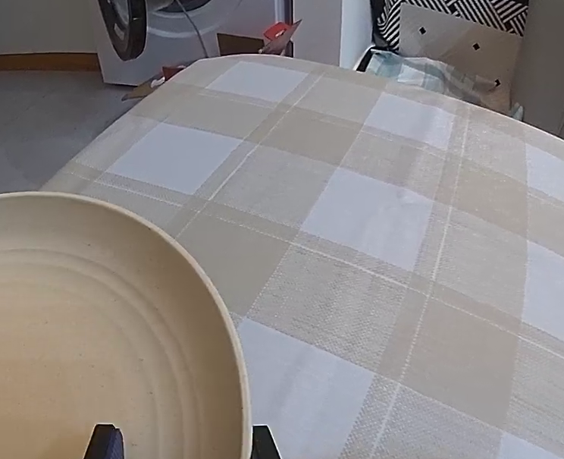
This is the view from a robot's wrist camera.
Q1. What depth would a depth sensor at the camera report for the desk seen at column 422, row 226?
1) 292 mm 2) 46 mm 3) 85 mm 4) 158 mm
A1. 1

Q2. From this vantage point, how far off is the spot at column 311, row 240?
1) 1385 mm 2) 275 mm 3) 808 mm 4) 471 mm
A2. 2

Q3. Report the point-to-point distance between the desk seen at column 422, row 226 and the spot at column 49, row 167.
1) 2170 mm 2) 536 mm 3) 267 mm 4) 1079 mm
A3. 4

